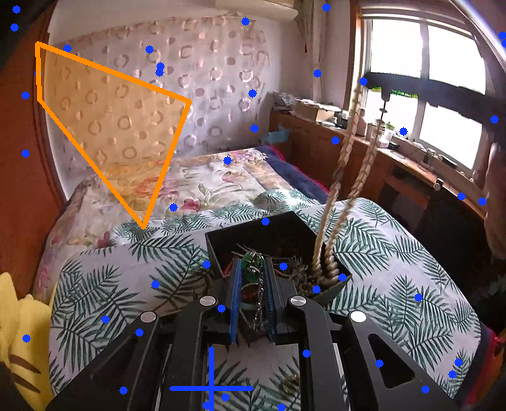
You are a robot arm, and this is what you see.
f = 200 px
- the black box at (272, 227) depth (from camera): 264 millimetres.
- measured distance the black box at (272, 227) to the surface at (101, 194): 1038 millimetres.
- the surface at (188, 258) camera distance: 264 millimetres.
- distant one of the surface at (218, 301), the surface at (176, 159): The surface at (176, 159).
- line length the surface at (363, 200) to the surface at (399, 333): 335 millimetres.
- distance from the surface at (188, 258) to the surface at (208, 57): 1979 millimetres.
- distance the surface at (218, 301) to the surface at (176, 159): 1363 millimetres.
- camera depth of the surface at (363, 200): 428 millimetres.
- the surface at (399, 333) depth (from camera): 168 millimetres.
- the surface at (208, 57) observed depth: 1388 millimetres.
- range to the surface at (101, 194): 830 millimetres.
